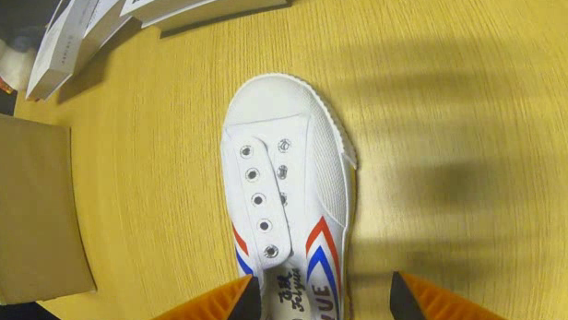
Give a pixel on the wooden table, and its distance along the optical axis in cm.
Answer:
(511,120), 17.7 cm

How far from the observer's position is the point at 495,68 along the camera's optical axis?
18.3 centimetres

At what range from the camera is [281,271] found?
0.178 m

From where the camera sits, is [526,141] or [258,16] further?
[258,16]

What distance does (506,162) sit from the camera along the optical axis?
17.6 centimetres

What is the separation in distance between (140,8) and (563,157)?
15.81 inches

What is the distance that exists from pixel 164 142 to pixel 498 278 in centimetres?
32.9

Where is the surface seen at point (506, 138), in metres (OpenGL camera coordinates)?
(0.161, 0.018, -0.177)

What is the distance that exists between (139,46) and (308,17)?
0.228 metres

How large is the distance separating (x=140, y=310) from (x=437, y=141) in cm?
37.8

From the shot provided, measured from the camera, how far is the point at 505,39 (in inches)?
7.10

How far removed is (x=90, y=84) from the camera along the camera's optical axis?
0.373 meters

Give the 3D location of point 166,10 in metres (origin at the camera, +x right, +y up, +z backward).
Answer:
(-0.123, 0.167, -0.251)

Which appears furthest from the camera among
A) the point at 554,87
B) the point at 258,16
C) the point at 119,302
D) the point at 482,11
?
the point at 119,302

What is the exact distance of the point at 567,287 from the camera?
13.9 centimetres

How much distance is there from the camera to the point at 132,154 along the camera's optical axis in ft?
1.025

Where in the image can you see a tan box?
[22,205]

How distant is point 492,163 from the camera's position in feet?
0.590

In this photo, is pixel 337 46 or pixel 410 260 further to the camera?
pixel 337 46
